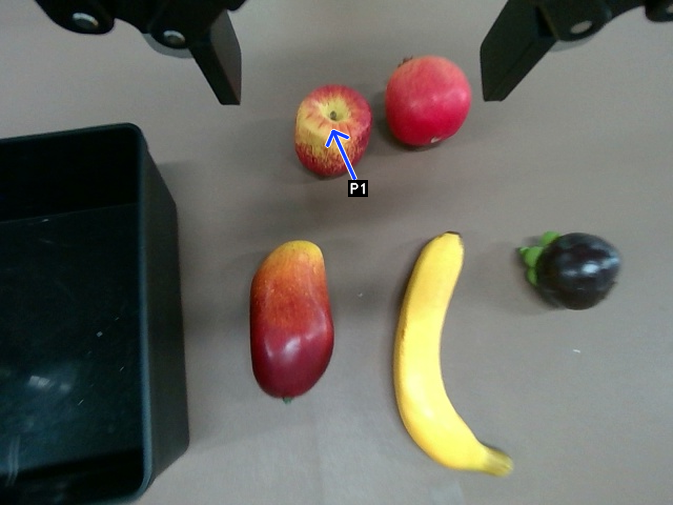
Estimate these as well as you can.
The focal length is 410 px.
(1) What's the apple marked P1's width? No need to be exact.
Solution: 6 centimetres
